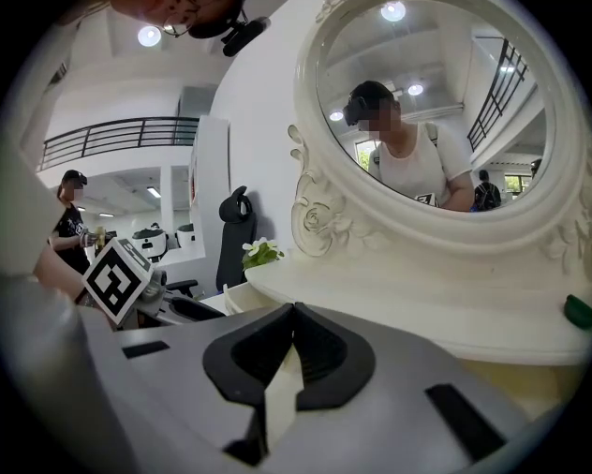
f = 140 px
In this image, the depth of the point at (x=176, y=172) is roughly 2.347 m.
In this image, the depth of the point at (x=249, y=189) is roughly 0.736 m.
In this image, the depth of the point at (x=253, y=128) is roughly 0.642 m.
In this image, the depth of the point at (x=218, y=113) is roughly 1.368 m.
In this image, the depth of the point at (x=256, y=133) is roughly 0.622 m.
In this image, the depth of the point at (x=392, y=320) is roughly 0.113 m.
